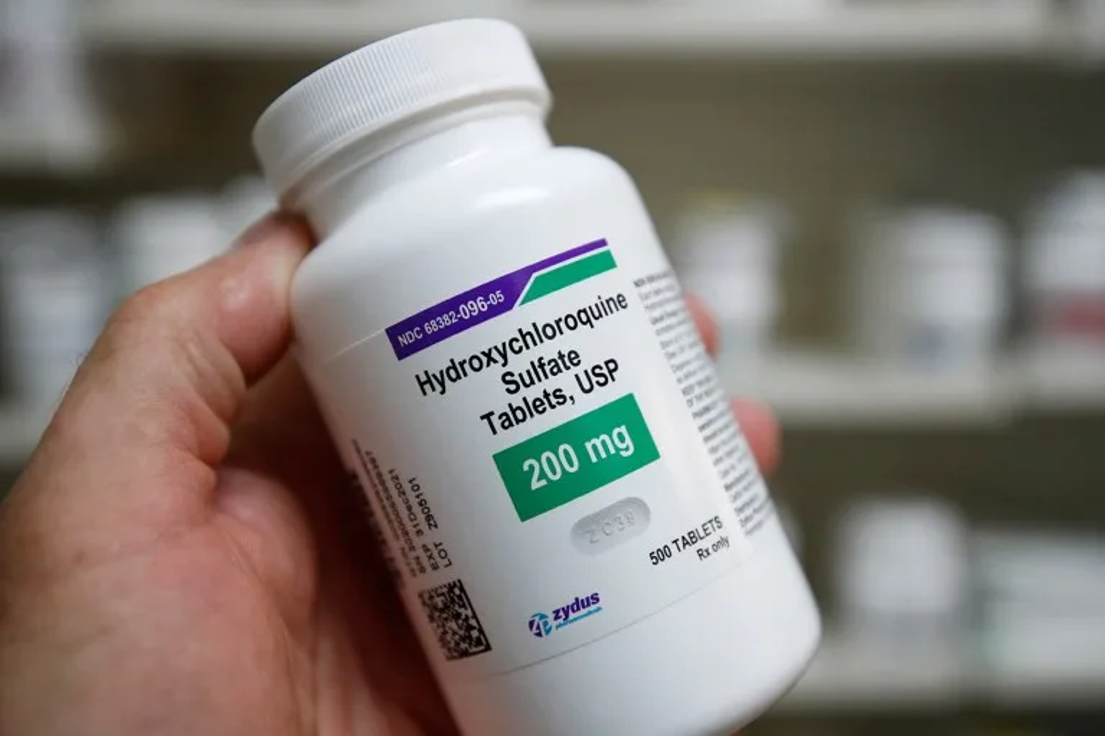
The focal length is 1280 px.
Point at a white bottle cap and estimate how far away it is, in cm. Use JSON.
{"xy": [395, 92], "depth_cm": 21.3}
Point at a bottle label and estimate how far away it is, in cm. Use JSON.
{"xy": [545, 460], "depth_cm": 20.7}
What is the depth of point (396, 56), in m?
0.21
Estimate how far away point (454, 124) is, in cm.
21.7
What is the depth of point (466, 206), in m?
0.21
